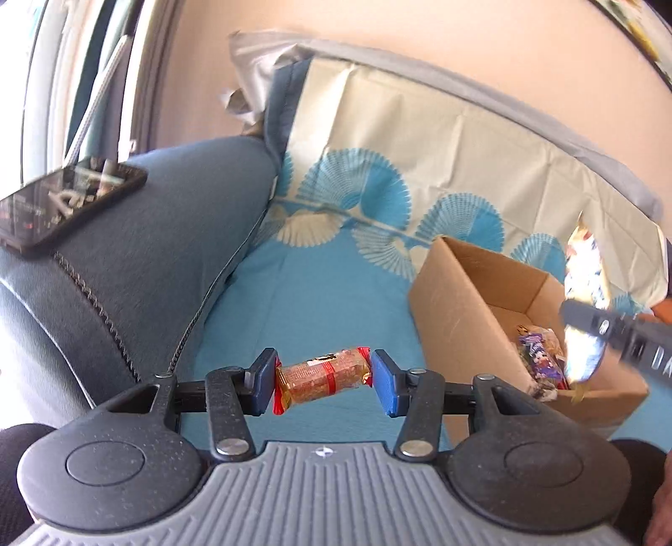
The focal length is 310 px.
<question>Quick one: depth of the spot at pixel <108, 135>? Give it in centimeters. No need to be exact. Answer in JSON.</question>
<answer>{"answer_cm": 58}</answer>
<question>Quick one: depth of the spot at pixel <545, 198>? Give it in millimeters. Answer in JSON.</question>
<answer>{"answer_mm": 718}</answer>
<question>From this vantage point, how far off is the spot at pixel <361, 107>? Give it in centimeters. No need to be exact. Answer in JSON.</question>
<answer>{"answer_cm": 64}</answer>
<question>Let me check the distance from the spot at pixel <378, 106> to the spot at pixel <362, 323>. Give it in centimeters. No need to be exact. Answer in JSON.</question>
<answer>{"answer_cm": 51}</answer>
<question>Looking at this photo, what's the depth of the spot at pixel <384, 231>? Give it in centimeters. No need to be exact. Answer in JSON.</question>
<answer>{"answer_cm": 70}</answer>
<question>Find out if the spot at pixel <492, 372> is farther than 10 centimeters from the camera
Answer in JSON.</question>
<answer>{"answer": true}</answer>
